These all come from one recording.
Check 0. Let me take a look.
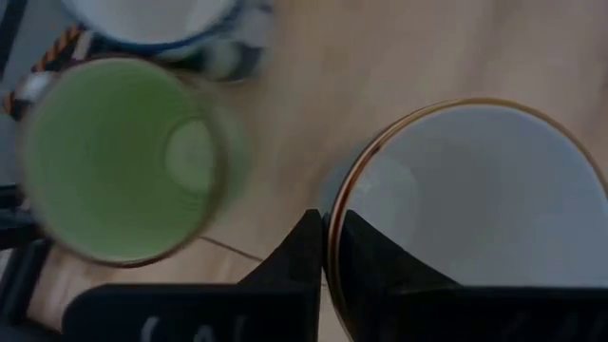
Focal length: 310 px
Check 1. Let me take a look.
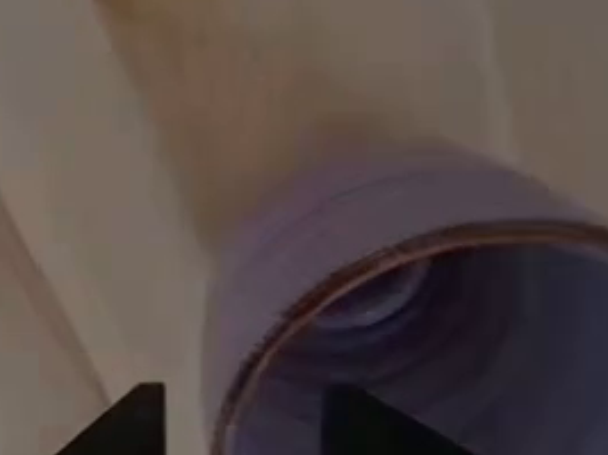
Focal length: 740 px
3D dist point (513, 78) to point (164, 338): 126 millimeters.
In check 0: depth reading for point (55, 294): 280 millimeters.
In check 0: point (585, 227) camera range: 111 millimeters.
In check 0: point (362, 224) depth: 92 millimeters.
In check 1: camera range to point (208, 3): 196 millimeters.
